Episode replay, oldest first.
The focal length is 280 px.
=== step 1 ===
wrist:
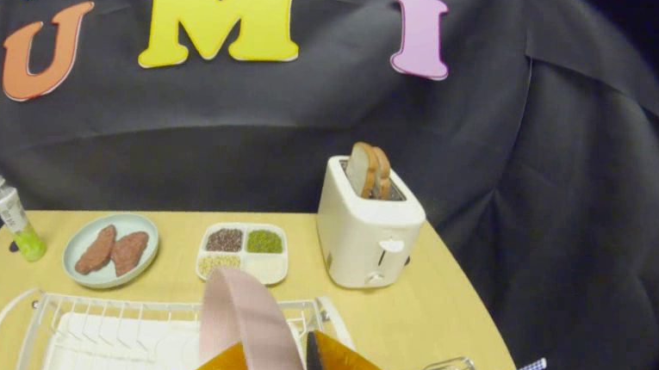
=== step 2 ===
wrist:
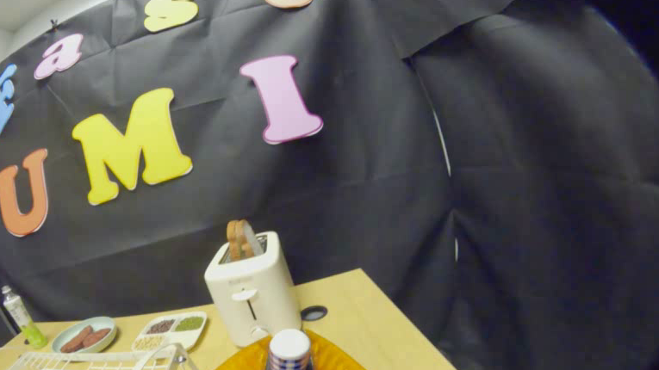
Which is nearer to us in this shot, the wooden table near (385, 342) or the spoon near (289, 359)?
spoon
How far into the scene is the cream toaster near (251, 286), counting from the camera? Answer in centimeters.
35.1
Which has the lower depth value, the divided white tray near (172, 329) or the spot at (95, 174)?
divided white tray near (172, 329)
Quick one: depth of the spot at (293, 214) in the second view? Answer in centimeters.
69.7
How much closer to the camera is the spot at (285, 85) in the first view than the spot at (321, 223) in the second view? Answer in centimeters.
15.2
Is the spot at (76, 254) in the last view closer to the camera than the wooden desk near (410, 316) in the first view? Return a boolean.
false
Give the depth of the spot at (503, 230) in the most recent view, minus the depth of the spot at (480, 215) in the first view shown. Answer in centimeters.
-29.2
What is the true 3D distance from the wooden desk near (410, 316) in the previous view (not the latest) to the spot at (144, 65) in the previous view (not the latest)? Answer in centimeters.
75.9
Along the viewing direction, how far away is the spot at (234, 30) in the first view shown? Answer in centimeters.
46.6
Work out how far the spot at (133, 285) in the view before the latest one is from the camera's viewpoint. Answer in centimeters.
35.5
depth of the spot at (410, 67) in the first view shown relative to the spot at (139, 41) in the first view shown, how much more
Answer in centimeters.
18.4
